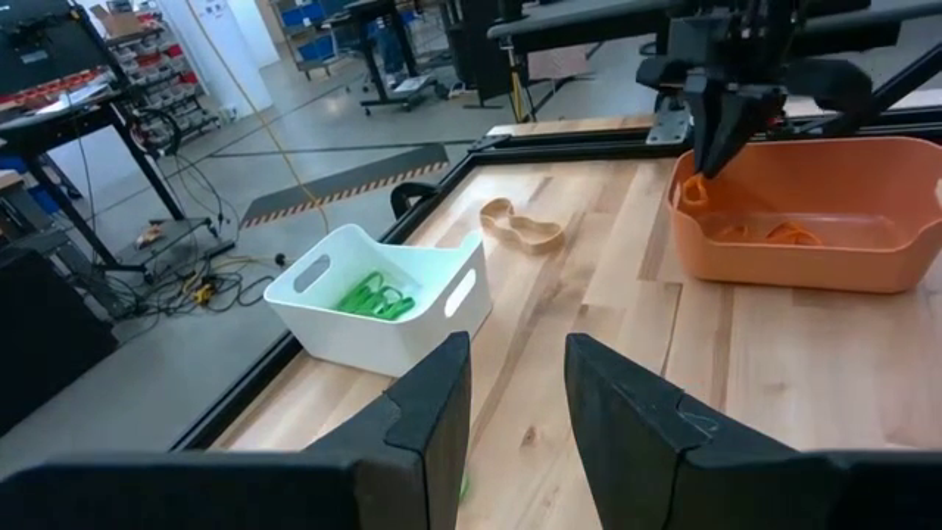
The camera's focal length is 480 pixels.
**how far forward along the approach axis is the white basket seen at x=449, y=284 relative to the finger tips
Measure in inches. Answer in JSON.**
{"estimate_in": 11.1}

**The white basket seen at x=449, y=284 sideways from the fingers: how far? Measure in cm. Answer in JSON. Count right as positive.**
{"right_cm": -3.3}

